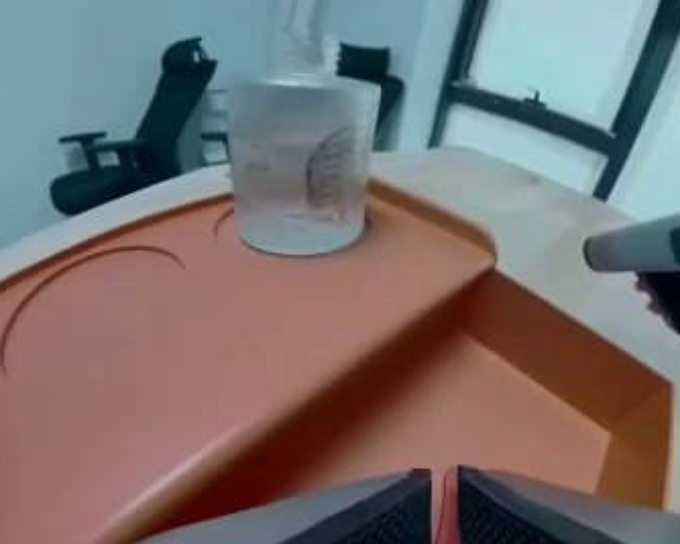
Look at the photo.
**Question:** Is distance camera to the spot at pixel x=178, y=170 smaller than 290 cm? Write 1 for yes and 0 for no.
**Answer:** 1

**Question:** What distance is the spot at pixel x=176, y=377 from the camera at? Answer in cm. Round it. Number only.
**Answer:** 9

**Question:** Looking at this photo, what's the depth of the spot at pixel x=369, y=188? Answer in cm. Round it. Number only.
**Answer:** 20

